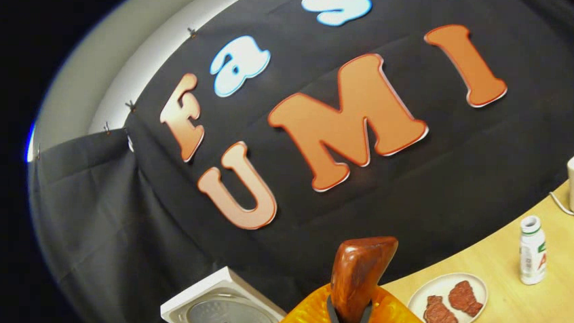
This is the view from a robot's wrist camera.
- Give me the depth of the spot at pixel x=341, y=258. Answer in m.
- 0.083 m
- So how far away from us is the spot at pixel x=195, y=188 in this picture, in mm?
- 830 mm
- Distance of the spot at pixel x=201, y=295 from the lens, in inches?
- 10.7 in
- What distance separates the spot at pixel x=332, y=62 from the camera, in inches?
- 21.1 in
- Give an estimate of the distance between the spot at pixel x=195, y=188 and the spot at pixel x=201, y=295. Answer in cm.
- 61.3 cm
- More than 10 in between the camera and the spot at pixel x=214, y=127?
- Yep
